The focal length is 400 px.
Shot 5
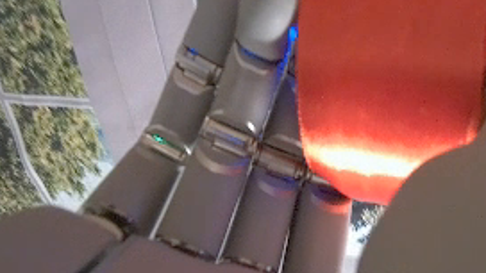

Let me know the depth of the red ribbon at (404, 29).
3.3 inches.
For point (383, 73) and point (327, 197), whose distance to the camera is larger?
Point (327, 197).
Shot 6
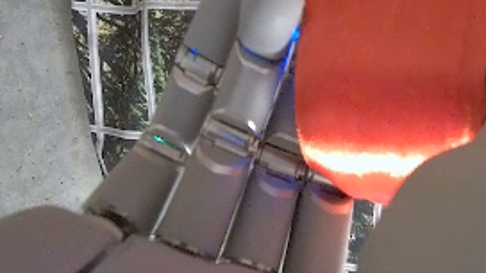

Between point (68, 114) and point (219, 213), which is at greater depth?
Point (68, 114).
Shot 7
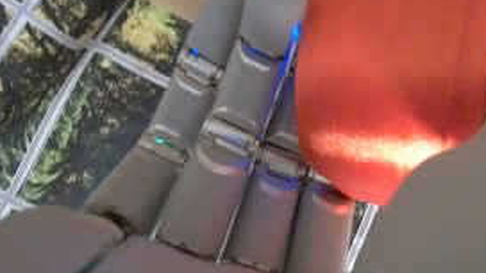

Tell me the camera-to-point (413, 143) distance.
3.6 inches.
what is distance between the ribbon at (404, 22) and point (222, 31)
2.1 inches.
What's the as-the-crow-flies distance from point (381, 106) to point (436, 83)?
0.5 inches.
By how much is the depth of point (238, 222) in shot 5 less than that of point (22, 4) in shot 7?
18.5 inches.
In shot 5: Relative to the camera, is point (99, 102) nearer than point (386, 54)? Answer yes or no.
No.
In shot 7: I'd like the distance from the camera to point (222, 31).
4.8 inches.
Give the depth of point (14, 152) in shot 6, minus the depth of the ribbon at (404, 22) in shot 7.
25.4 inches.
